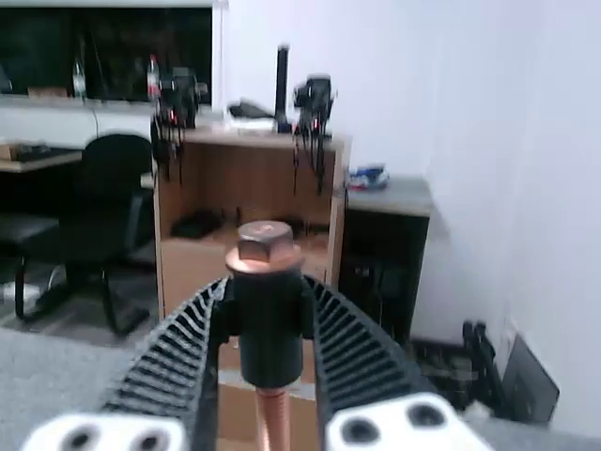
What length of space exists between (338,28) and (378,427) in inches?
64.62

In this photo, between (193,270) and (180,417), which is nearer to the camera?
(180,417)

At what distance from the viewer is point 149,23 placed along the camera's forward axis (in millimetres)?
1993

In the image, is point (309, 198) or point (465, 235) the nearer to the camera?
point (309, 198)

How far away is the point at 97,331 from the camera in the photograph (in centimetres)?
167.9

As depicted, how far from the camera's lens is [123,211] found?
2.028 meters

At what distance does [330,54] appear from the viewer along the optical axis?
1.572 meters

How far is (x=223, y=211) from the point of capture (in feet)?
4.462

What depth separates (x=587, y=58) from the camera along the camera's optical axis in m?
1.014

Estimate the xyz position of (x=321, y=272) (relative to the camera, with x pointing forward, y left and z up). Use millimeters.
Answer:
(1083, -68, -131)

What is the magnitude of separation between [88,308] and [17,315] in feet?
0.877

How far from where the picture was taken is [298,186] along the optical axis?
1.287 m

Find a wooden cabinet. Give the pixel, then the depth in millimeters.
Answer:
(245, 188), 1316 millimeters

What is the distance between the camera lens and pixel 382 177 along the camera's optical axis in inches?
57.49

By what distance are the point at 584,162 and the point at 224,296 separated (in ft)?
3.565

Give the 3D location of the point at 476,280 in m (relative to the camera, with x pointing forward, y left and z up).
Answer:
(1.487, -0.632, -0.209)

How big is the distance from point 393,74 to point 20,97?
198.6cm

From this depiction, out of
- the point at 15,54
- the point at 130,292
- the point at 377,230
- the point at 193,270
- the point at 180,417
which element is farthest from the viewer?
the point at 15,54
